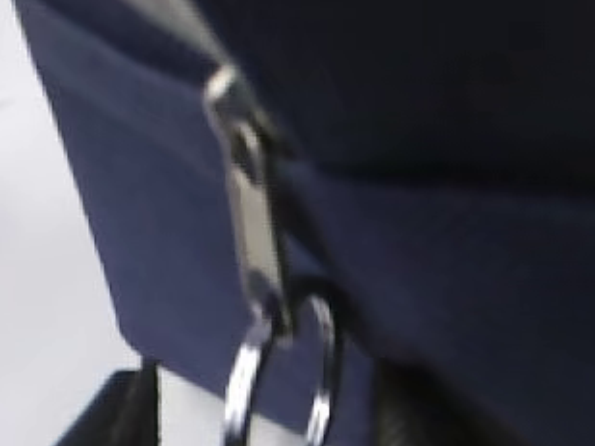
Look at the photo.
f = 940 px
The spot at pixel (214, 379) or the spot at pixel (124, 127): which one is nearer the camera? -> The spot at pixel (124, 127).
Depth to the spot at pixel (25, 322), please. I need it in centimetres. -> 21.3 cm.
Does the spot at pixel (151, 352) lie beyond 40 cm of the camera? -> No.
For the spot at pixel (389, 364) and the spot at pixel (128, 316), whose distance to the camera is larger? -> The spot at pixel (128, 316).
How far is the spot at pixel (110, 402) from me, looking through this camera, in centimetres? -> 10.4 cm.
